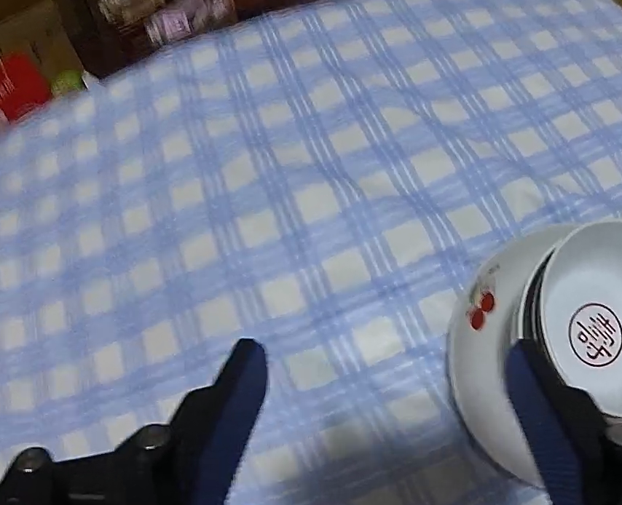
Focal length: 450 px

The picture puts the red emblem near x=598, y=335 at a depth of 242 millimeters.
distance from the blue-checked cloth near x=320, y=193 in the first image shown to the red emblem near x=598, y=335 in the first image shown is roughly 228 millimeters
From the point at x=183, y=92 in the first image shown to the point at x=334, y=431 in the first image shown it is 343 millimeters.
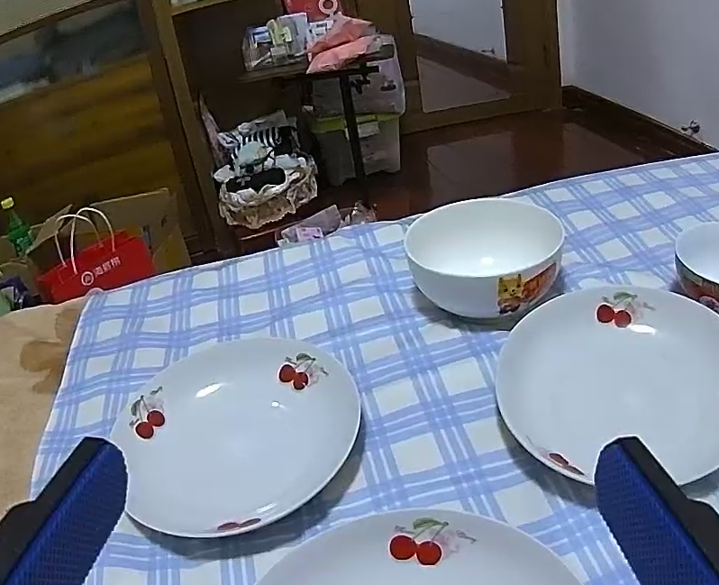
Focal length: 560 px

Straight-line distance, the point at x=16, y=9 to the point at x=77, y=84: 282 millimeters.
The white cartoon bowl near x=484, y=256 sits 488 millimeters from the camera.
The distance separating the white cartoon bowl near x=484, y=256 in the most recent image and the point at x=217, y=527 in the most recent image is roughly 319 millimeters.
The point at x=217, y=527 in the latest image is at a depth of 312 millimeters.
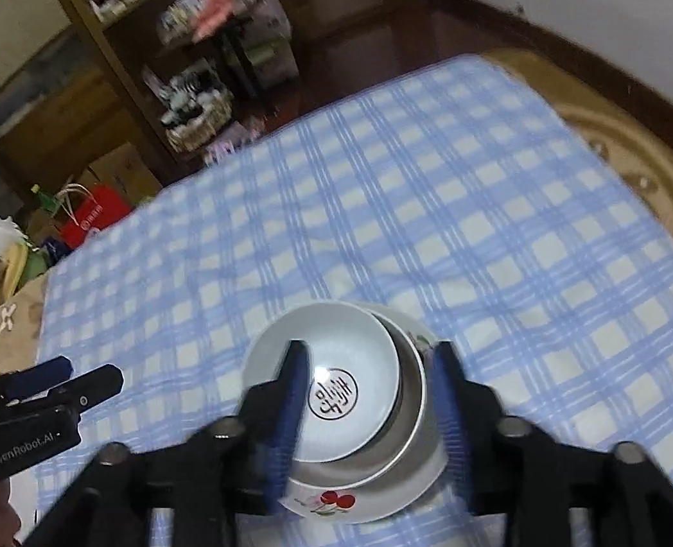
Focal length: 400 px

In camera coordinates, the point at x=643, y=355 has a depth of 249 millimeters.
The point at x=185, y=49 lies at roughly 1378 millimeters from the camera.
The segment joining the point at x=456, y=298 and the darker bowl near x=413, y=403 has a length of 117 millimeters.
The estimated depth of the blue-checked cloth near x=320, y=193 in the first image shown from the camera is 348 millimeters.
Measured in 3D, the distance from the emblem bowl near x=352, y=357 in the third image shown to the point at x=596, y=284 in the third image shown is 225 millimeters.
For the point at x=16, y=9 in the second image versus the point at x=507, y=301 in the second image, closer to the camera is the point at x=507, y=301 in the second image.
